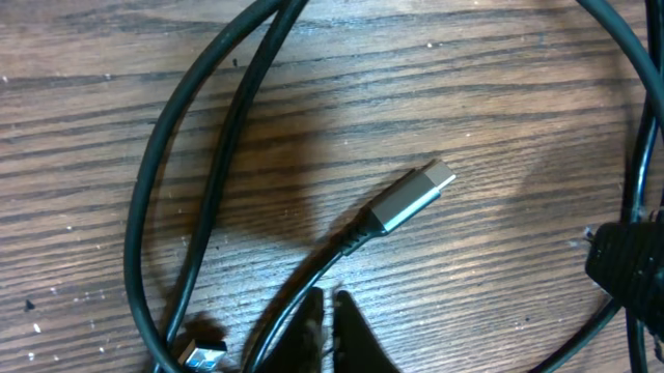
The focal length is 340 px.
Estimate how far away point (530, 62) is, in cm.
10.8
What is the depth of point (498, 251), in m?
0.13
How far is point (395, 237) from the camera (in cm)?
11.7
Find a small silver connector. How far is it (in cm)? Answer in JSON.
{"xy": [413, 192], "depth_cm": 10.6}
